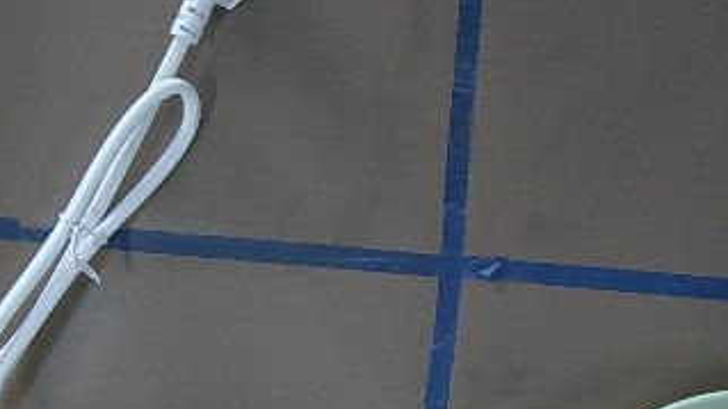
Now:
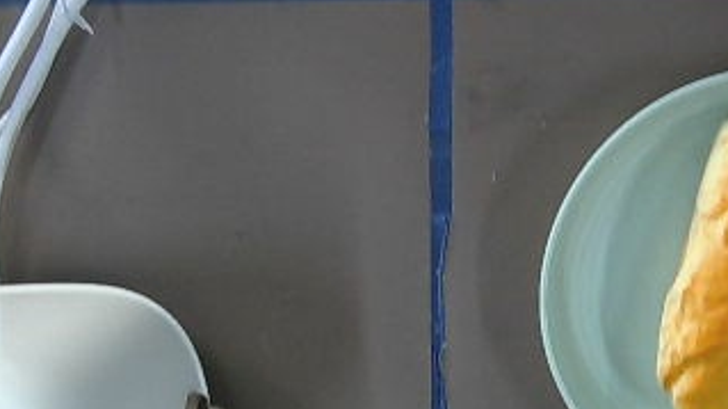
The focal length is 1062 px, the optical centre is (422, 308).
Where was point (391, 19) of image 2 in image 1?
[398, 295]
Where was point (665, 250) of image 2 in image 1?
out of view
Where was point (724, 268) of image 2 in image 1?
out of view
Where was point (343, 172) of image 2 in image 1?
out of view
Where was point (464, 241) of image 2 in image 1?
out of view
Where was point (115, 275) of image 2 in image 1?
out of view
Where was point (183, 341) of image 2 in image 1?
out of view
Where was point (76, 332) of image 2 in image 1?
out of view
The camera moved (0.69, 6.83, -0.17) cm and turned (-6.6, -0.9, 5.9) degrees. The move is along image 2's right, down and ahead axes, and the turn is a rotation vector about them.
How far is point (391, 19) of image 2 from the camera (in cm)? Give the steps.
In image 1: (398, 295)
Lens distortion: small
Without the rotation = (398, 295) rotated by (6.6, 0.9, -5.9) degrees = (407, 174)
Parallax in y = 174 - 19 = 155 px
Pixels from centre = 174 - 308 = -134 px
Depth = (focal length * move down - pixels from centre * move ahead) / parallax = (1062 * 6.83 - (-134) * (-0.17)) / 155 = (7253.46 - 22.78) / 155 = 7230.68 / 155 = 46.6 cm
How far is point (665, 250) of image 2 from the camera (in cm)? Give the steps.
In image 1: out of view, so can't triangulate
Estimated depth ≈ 48.2 cm
